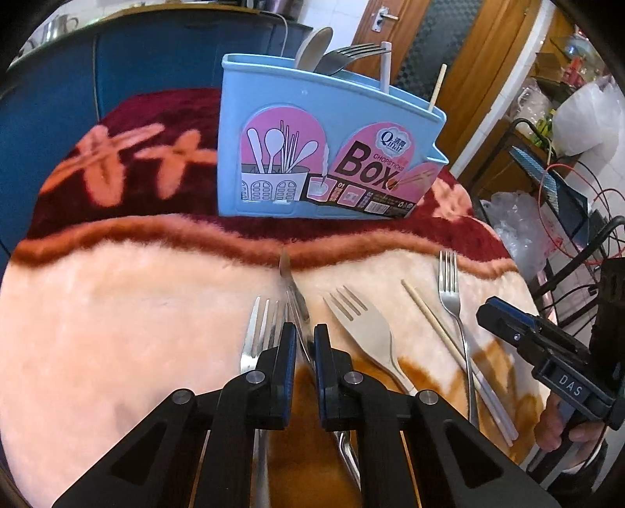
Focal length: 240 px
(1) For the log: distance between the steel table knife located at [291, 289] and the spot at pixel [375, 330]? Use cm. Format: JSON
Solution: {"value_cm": 5.5}
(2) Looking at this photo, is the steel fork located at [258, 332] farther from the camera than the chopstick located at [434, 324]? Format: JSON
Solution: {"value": false}
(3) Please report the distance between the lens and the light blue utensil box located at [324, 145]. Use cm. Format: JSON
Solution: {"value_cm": 13.3}
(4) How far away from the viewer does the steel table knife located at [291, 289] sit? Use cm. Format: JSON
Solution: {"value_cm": 14.1}
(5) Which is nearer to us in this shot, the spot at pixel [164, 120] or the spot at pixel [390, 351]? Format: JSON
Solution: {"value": "spot at pixel [390, 351]"}
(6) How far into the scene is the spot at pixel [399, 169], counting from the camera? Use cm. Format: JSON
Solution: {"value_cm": 16.4}
